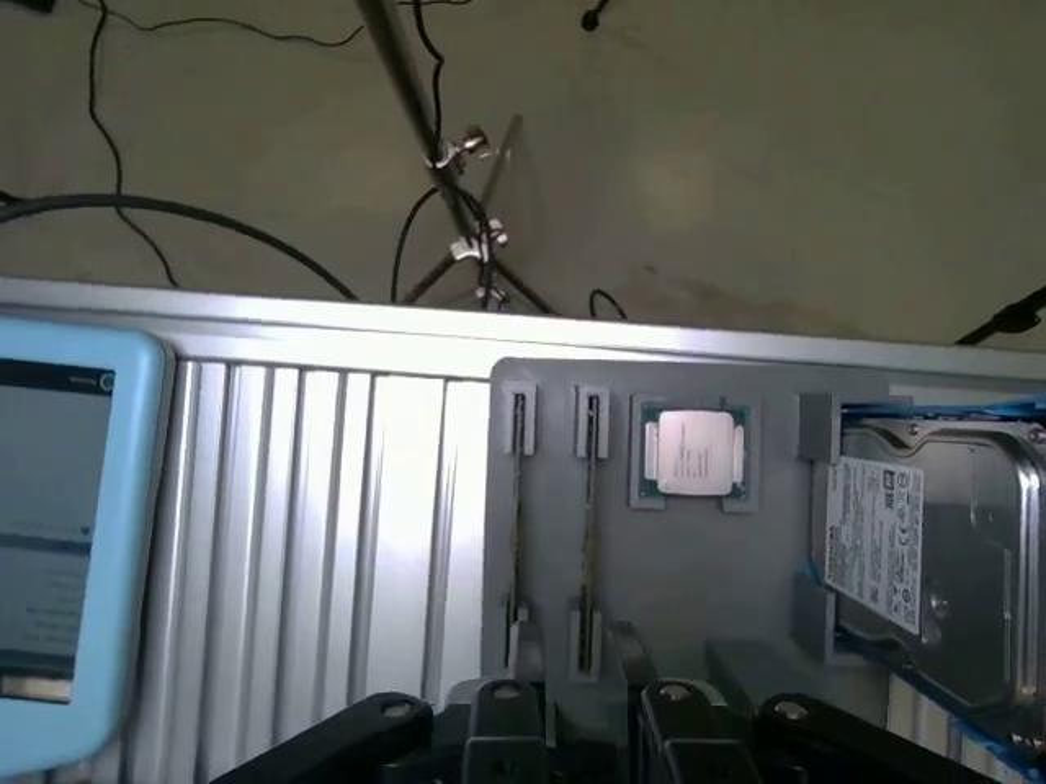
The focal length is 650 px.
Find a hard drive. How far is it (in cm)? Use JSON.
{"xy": [974, 649], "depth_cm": 20.6}
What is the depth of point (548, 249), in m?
1.203
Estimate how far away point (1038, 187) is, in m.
1.200
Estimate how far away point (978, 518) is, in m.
0.207
